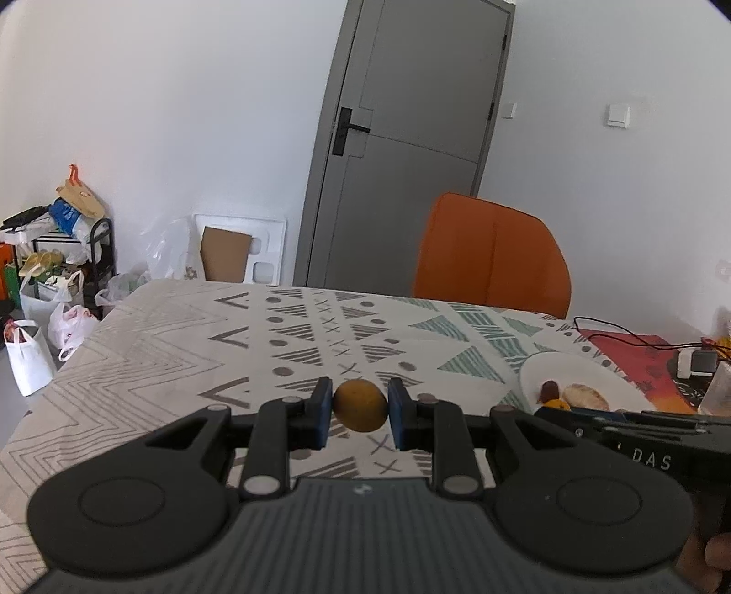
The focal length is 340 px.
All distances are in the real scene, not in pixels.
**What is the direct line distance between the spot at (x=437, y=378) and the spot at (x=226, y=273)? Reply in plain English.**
Roughly 144 centimeters.

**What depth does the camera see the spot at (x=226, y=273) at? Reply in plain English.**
Roughly 155 centimeters from the viewpoint.

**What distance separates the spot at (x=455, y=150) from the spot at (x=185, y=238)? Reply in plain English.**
About 138 centimeters, straight-line.

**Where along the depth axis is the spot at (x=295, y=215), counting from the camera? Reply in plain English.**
About 157 centimeters.

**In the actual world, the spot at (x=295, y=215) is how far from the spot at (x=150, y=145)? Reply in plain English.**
Just about 82 centimeters.

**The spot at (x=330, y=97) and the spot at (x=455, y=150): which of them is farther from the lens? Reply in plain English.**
The spot at (x=455, y=150), it's more distant.

